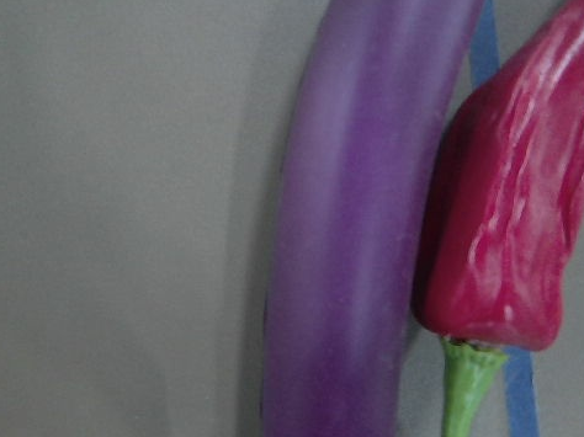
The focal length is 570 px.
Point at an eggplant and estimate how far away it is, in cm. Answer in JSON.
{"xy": [364, 224], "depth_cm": 14.2}
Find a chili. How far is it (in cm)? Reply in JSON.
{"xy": [529, 188], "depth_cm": 14.6}
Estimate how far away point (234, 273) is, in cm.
17.8
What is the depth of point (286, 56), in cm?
18.0
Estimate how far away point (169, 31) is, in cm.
17.7
